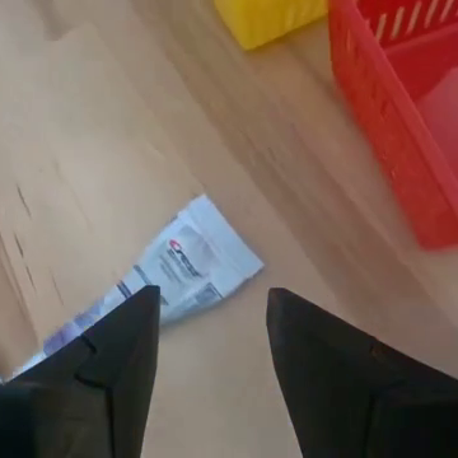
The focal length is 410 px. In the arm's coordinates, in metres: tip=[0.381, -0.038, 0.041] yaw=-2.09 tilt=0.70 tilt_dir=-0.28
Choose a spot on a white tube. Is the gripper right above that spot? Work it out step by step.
White tube: pixel (186, 267)
Spot straight below the gripper: (236, 322)
Error right in the picture: about -0.017 m
Error up in the picture: about 0.019 m
Picture right, in the arm's axes = (cos(yaw), sin(yaw)) = (cos(-2.09), sin(-2.09)) = (-0.496, -0.868)
Picture up, in the arm's axes = (-sin(yaw), cos(yaw)) = (0.868, -0.496)
Move = error right * picture right + error up * picture up = -0.017 * (-0.496, -0.868) + 0.019 * (0.868, -0.496) = (0.025, 0.005) m
New position = tip + move = (0.381, -0.038) + (0.025, 0.005) = (0.406, -0.033) m
Length of the move = sqrt(0.025^2 + 0.005^2) = 0.025 m
Lined up (within 0.02 m)? 0.025 >= 0.02, so no
